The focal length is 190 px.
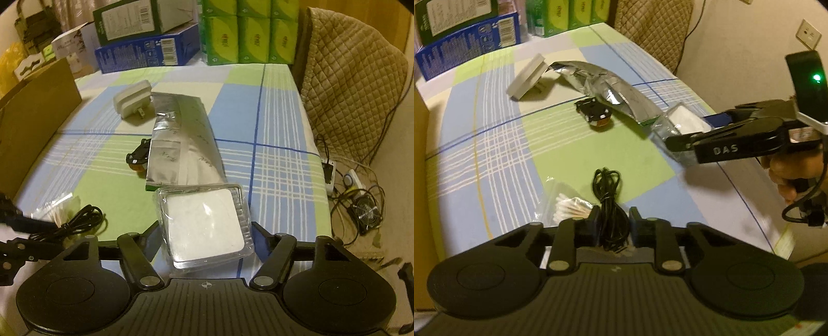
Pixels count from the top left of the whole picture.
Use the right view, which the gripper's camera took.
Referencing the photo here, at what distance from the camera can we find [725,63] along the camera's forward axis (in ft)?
2.13

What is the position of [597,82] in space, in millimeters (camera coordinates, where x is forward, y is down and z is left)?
(242, -109, 24)

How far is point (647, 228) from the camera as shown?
9.9cm

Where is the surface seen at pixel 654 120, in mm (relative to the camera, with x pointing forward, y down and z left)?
(232, -54, -48)

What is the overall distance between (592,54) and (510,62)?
17.5 centimetres

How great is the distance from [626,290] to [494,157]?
22.7cm

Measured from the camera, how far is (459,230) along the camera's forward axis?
0.495 feet

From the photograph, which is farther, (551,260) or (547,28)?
(547,28)

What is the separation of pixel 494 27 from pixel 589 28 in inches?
10.55

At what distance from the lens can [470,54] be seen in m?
0.30

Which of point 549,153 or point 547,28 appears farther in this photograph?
point 547,28

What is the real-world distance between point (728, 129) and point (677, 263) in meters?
0.14

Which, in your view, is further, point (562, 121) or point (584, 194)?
point (562, 121)

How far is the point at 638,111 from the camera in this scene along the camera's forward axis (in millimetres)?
224

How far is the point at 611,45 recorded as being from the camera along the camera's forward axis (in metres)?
0.40

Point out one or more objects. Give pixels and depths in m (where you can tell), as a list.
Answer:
- small black toy car [593, 114]: 0.239 m
- coiled black cable [606, 186]
- checked tablecloth [491, 145]: 0.215 m
- box [683, 121]: 0.225 m

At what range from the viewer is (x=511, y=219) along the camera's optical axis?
173 mm

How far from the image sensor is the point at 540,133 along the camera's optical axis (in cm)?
23.6
